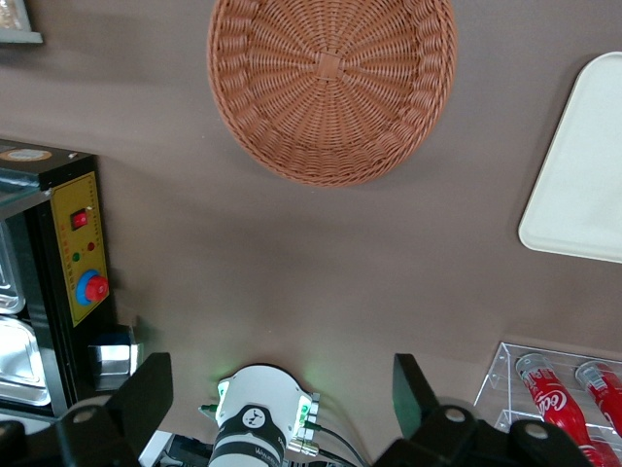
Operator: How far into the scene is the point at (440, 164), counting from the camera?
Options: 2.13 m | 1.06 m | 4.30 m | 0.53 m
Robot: 0.53 m
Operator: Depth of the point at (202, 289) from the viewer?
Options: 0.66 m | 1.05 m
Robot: 0.66 m
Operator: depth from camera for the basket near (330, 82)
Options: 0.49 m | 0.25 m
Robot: 0.49 m
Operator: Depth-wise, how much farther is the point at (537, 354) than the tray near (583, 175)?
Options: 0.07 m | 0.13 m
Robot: 0.13 m
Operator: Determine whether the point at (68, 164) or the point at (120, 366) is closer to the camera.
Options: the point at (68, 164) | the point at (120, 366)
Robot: the point at (68, 164)
